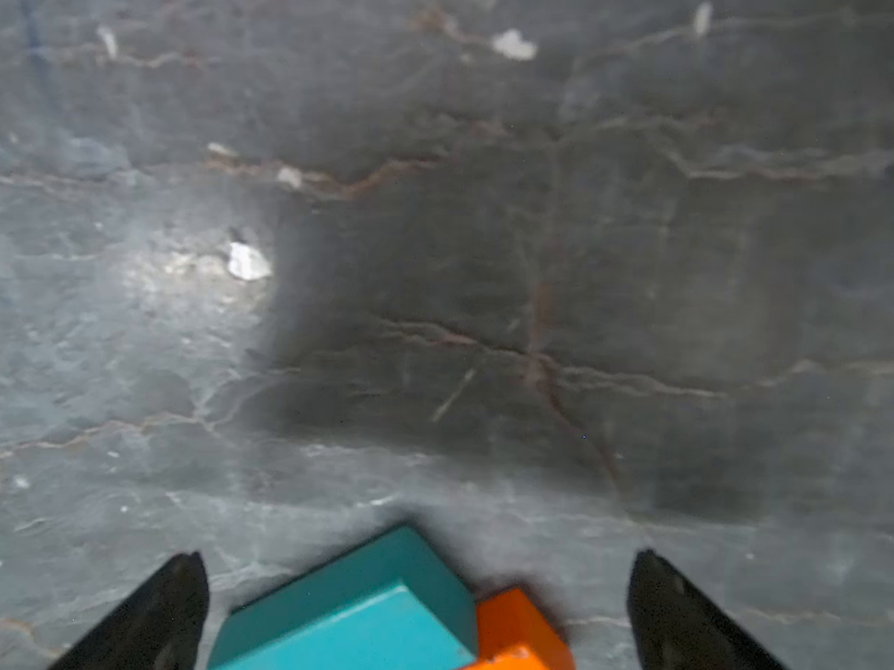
Prompt: How much should the hand move in the plane normal to the approach direction to point right at the teal block?
1: left: 1 cm, up: 2 cm
2: left: 1 cm, down: 2 cm
Response: 2: left: 1 cm, down: 2 cm

Prompt: I'd like the distance from the camera to the teal block.
1: 20 cm
2: 11 cm
Response: 2: 11 cm

